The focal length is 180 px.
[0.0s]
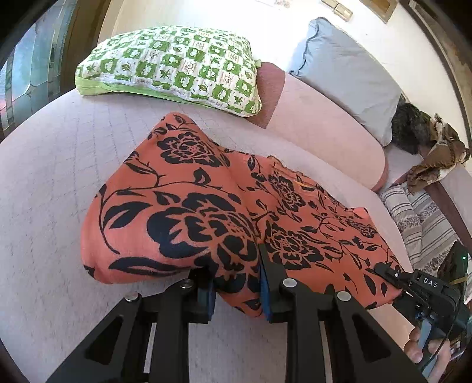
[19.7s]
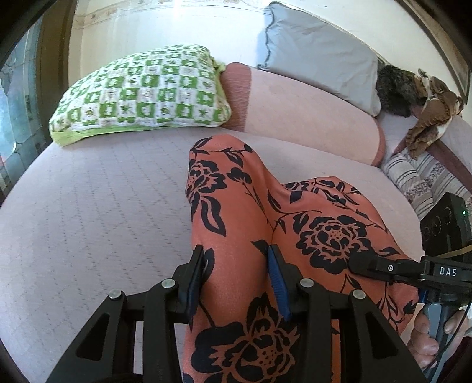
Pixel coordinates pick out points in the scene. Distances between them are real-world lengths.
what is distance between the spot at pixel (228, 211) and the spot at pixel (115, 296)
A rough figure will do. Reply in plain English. About 89 millimetres, straight-line.
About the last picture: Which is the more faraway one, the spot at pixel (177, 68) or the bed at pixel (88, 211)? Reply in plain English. Looks like the spot at pixel (177, 68).
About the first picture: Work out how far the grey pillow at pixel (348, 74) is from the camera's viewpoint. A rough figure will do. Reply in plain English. About 539 millimetres.
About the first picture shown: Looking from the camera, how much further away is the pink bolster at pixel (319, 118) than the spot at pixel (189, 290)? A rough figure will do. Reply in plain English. Close to 506 millimetres.
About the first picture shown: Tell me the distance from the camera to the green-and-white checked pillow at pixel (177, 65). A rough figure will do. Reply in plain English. It's roughly 321 millimetres from the lens.
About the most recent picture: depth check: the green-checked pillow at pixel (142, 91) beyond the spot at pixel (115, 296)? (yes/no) Yes.
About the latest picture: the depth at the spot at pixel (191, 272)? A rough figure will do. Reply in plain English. That's 88 millimetres.
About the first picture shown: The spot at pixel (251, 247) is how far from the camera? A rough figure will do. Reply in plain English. About 90 millimetres from the camera.
